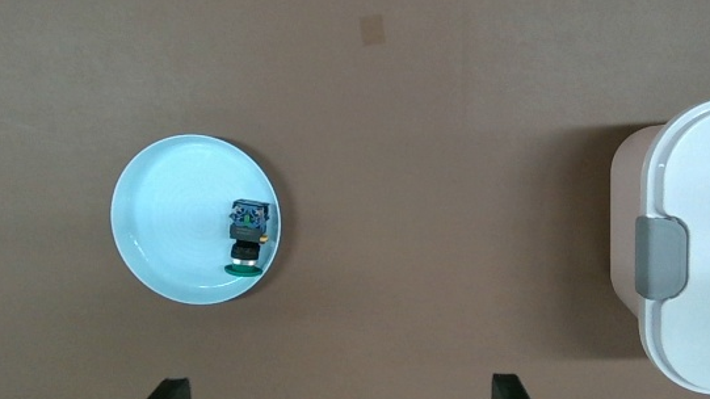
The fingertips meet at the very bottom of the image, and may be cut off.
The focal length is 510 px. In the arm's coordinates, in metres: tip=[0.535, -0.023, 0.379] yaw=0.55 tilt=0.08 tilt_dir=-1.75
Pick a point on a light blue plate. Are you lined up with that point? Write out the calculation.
Light blue plate: pixel (176, 193)
Spot straight below the gripper: (386, 199)
Gap right in the picture ≈ -0.229 m
Gap up in the picture ≈ 0.010 m
Picture right, in the arm's axes = (cos(yaw), sin(yaw)) = (cos(0.55), sin(0.55)) = (0.853, 0.523)
Picture up, in the arm's axes = (-sin(yaw), cos(yaw)) = (-0.523, 0.853)
Move = gap right × picture right + gap up × picture up = -0.229 × (0.853, 0.523) + 0.010 × (-0.523, 0.853) = (-0.201, -0.111) m
New position = tip + move = (0.535, -0.023) + (-0.201, -0.111) = (0.334, -0.134) m
Distance to move = √((-0.201)² + (-0.111)²) = 0.230 m
Lined up (within 0.02 m)? 0.230 ≥ 0.02, so no
